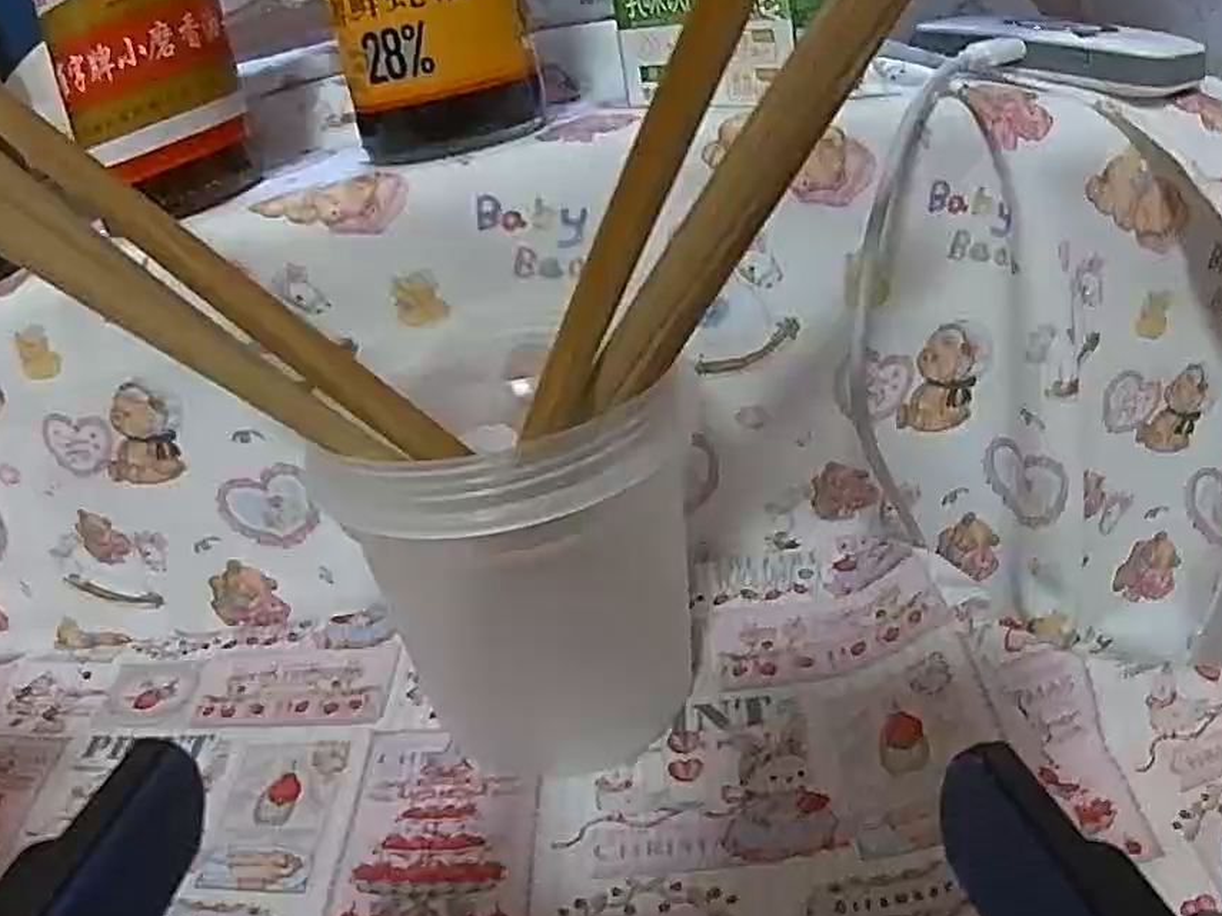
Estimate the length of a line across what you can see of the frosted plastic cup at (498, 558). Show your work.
True size ≈ 12.3 cm
Edges: (497, 342), (500, 770)
Apparent size = √((500 − 497)² + (770 − 342)²) = 428 px
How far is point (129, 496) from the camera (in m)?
0.279
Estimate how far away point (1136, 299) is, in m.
0.245
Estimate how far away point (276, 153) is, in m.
0.305
